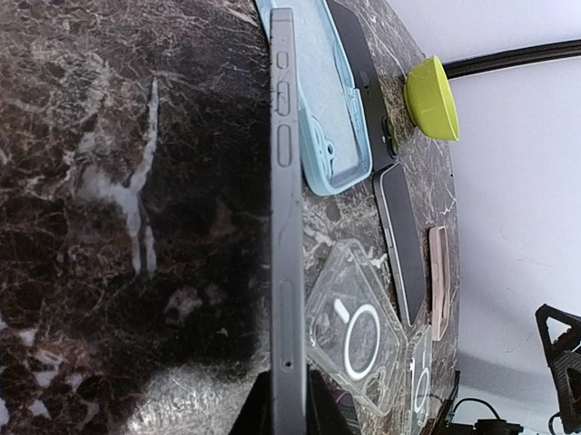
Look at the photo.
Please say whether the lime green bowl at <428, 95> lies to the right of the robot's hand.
yes
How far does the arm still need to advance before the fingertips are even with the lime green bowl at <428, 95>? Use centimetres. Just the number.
27.4
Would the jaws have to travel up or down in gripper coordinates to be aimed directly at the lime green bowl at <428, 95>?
up
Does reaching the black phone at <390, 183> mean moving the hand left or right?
right
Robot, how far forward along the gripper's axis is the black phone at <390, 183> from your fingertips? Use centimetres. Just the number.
17.8
